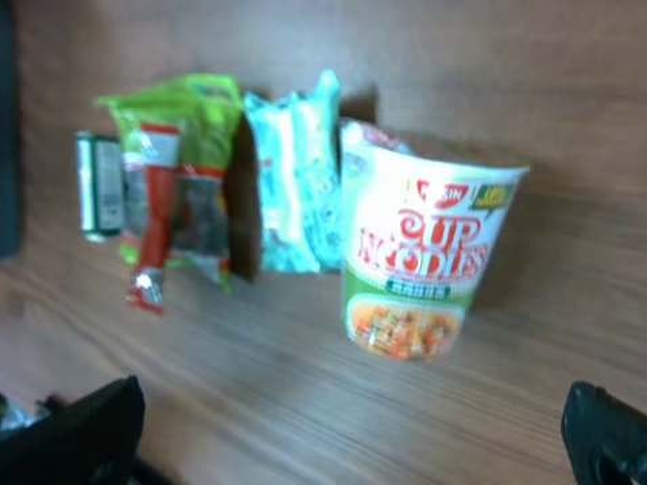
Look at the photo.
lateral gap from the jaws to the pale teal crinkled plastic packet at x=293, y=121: Left 0.04 metres
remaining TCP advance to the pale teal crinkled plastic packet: 0.22 metres
